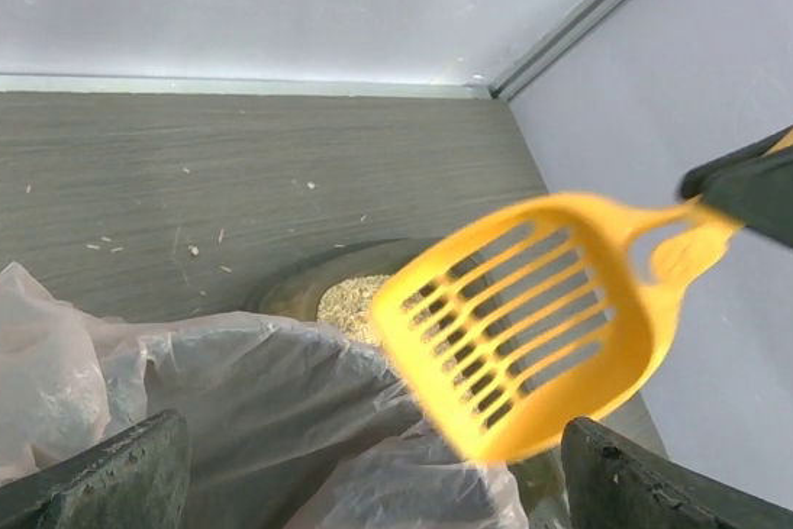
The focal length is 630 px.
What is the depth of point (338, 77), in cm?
70.8
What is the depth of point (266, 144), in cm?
62.0
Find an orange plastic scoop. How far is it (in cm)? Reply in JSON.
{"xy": [522, 321], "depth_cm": 28.8}
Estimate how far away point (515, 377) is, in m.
0.29
